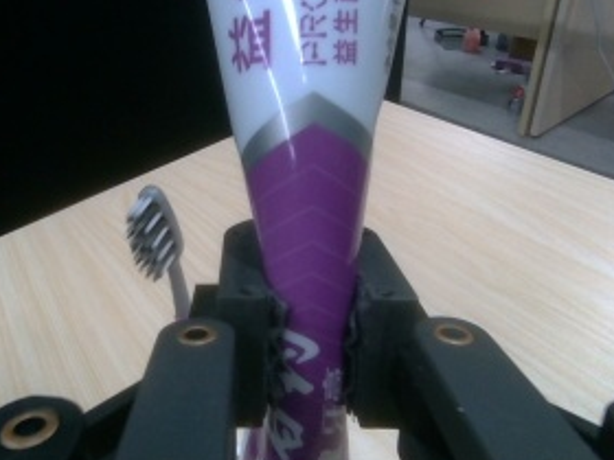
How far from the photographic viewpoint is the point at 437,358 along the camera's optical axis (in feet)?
0.22

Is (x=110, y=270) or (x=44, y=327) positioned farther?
(x=110, y=270)

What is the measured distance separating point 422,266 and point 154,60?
40.8cm

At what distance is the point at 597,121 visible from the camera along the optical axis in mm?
1786

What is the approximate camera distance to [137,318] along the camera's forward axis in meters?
0.35

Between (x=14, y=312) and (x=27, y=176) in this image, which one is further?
(x=27, y=176)

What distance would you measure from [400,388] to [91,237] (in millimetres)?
420

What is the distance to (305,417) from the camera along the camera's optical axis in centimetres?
7.9

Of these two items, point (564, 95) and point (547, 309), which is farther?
point (564, 95)

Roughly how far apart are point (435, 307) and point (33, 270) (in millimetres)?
339

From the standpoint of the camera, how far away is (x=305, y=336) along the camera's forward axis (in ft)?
0.25

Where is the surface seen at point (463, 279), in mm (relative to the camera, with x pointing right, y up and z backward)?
(114, -36, -369)

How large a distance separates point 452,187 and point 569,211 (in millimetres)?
94

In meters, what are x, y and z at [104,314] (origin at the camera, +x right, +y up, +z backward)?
(-0.159, -0.066, -0.359)

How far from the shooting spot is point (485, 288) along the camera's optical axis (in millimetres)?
361

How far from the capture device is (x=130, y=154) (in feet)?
1.95

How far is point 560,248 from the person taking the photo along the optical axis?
1.272 feet

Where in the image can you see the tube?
[312, 128]
